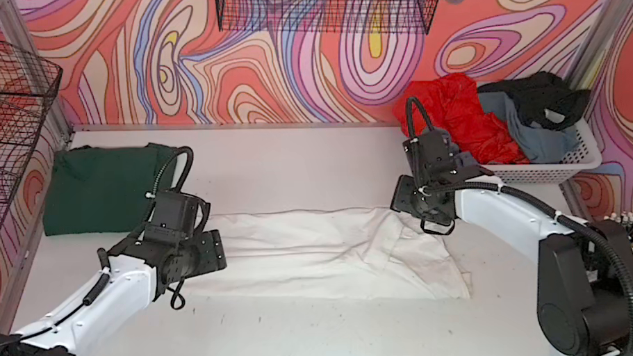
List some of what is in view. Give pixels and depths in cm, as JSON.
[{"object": "black t-shirt", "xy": [545, 101], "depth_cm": 113.5}, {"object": "grey t-shirt", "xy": [538, 144], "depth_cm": 107.6}, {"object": "folded green t-shirt", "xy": [83, 195], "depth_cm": 108.7}]
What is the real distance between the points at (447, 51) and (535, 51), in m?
0.197
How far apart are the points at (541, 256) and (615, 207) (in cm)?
64.6
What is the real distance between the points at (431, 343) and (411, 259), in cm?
15.9
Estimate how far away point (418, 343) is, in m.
0.912
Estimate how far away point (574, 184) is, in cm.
119.4
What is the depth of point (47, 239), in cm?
103.0
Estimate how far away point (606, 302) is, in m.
0.527
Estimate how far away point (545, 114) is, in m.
1.159
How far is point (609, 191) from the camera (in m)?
1.067
